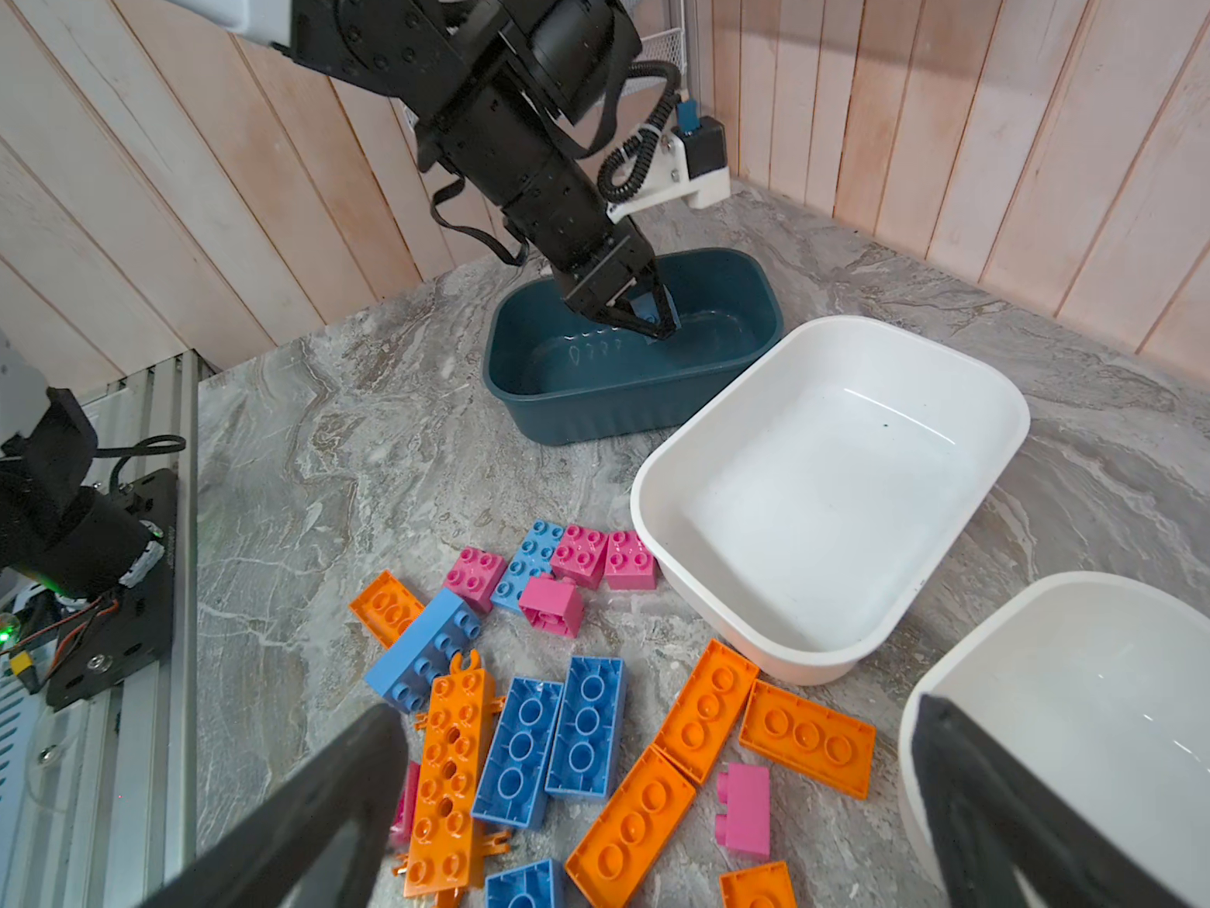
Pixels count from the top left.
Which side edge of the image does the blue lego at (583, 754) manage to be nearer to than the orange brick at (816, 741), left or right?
left
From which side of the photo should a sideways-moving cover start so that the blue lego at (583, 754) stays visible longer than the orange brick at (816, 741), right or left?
right
